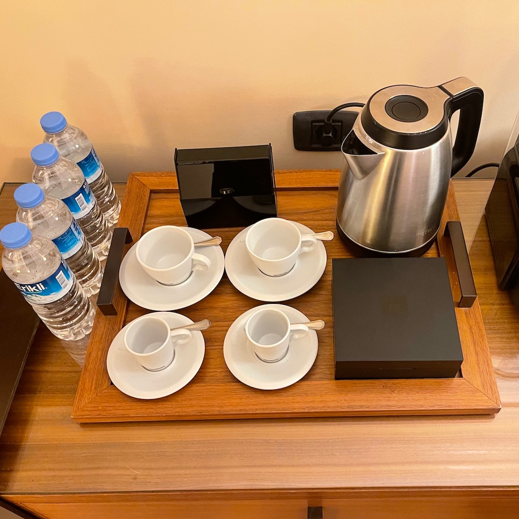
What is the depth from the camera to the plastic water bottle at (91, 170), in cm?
83.3
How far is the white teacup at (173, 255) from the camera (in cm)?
78.4
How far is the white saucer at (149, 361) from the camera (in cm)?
69.4
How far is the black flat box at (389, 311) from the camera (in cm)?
67.7
